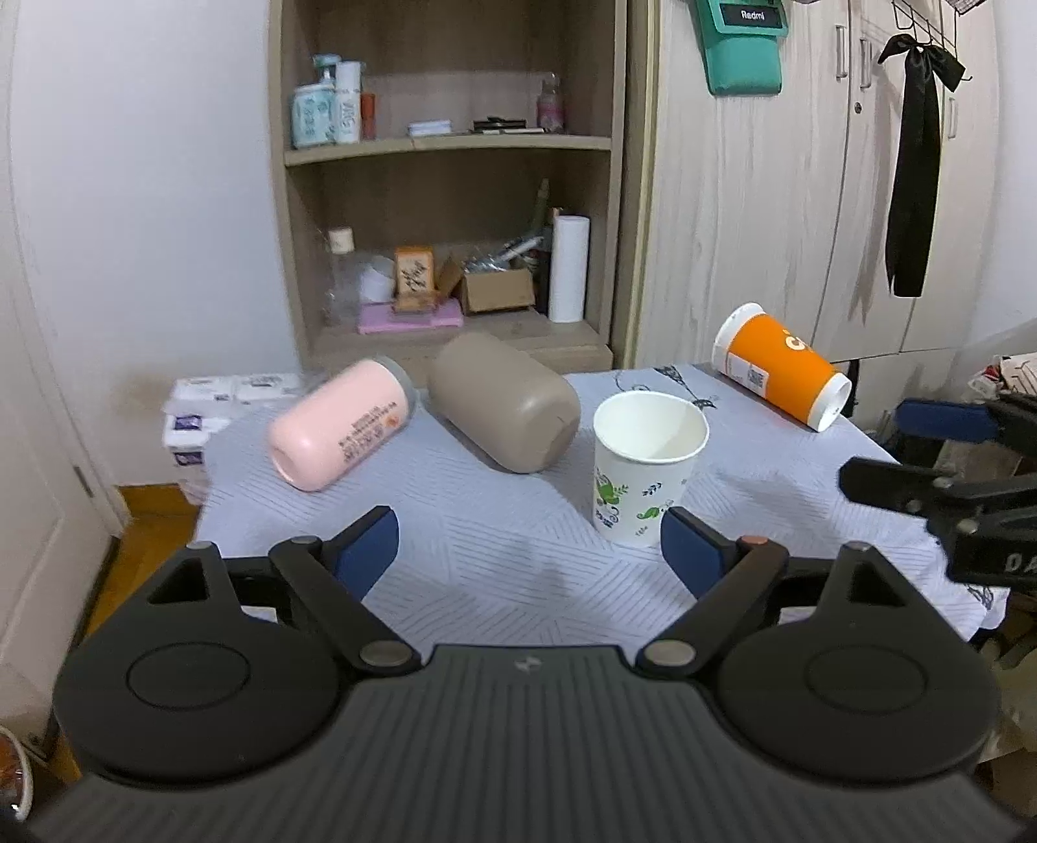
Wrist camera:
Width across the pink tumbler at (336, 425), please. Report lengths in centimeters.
The span of the pink tumbler at (336, 425) from edge to edge is 5.8 cm.
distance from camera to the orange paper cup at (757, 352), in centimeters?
The range from the camera to the orange paper cup at (757, 352) is 42.6 cm.
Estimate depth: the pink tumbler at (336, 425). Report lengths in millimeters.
The camera sees the pink tumbler at (336, 425) at a depth of 311 mm.
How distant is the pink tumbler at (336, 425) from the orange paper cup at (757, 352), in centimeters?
Straight-line distance, the orange paper cup at (757, 352) to the pink tumbler at (336, 425): 37.4 cm.
